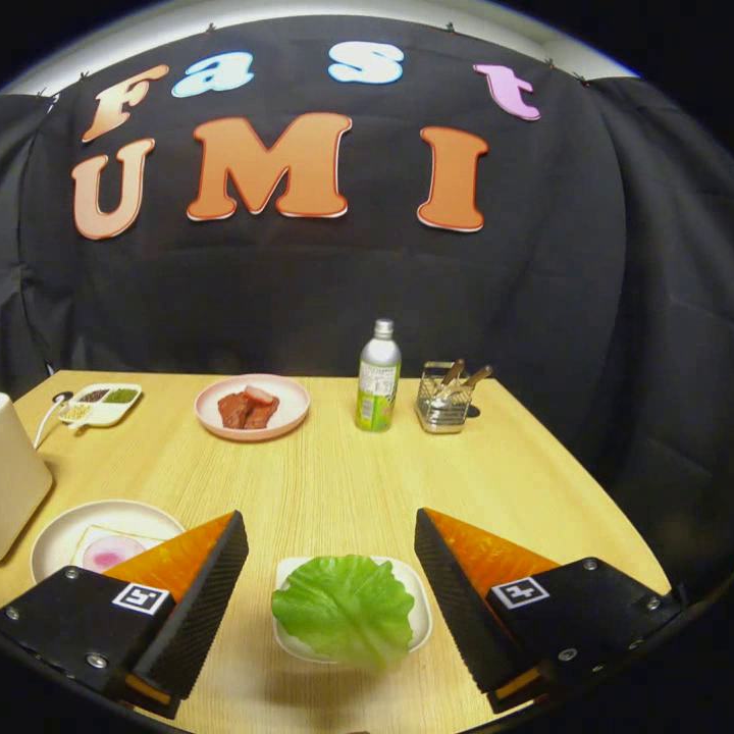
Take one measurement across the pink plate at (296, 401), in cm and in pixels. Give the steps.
Real size ≈ 20.8 cm
Edges: (195, 407), (308, 407)
Size in pixels = 308 - 195 = 113 px
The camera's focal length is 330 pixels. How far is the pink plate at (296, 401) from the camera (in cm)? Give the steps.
Distance from the camera = focal length · real size / size in pixels = 330 · 20.8 / 113 = 60.7 cm
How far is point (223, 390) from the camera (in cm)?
63.5
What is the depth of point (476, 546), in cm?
10.2
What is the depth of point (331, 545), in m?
0.324
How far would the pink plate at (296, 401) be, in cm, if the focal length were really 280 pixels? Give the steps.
Distance from the camera = focal length · real size / size in pixels = 280 · 20.8 / 113 = 51.5 cm
